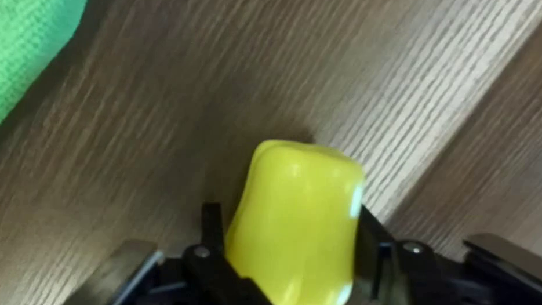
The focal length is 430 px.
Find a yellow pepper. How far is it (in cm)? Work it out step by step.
Position in the image: (297, 228)
Edge pixels: (232, 219), (356, 236)
Span in pixels = √((356 - 232)² + (236 - 219)²) = 125 px
Actual span ≈ 4.3 cm
Depth = focal length × actual span / span in pixels = 430 × 4.3 / 125 = 14.8 cm
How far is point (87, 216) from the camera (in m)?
0.167
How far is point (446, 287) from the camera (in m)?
0.100
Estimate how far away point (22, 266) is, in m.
0.173
